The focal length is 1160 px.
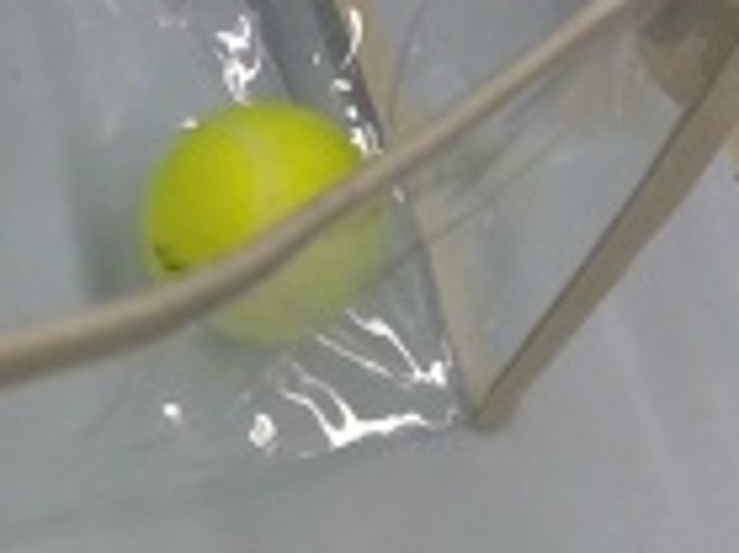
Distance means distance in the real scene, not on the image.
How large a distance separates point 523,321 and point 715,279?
7.2 cm

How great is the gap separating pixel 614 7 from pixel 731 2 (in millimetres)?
62

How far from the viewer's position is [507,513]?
0.36 m

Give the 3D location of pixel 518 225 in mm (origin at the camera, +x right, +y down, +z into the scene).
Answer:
(46, -17, 393)

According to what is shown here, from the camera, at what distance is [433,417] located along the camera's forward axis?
363mm

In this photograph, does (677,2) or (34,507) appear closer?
(677,2)

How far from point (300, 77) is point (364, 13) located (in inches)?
1.33

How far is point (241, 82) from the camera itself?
375 mm

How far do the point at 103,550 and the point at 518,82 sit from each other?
0.21 m

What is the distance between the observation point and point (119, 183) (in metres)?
0.35

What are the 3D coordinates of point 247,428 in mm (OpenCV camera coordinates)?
(-37, 44, 343)

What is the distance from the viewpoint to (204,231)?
0.31m

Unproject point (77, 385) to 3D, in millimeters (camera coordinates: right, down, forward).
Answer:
(-85, 32, 330)

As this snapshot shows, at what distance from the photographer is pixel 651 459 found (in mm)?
383

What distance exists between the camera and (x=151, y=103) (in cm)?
36.3

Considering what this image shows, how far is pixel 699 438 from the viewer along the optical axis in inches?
15.37

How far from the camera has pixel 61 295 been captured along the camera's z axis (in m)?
0.34

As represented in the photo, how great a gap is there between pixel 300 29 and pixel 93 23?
0.228 feet

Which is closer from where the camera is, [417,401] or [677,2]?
[677,2]

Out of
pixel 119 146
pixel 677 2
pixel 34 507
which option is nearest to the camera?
pixel 677 2

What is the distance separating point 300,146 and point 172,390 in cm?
8.2

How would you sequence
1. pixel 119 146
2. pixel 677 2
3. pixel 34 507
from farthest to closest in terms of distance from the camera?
pixel 119 146
pixel 34 507
pixel 677 2
